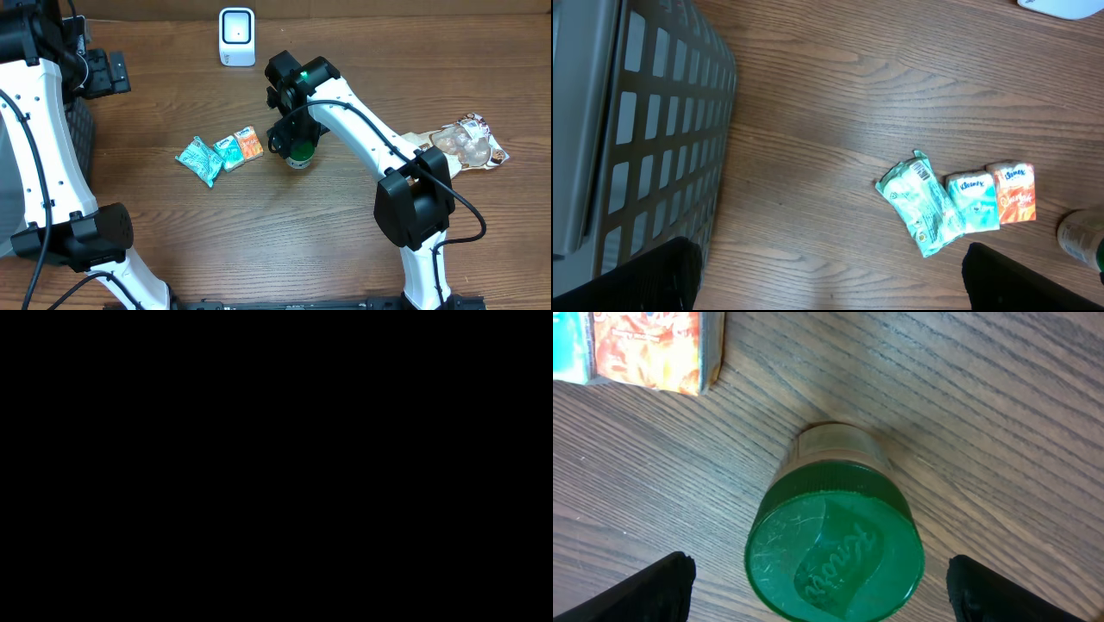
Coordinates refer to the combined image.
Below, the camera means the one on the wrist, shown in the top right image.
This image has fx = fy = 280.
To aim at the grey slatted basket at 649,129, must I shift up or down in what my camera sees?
Up
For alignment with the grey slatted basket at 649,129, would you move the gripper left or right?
Left
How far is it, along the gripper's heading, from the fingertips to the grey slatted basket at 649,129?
Roughly 75 mm
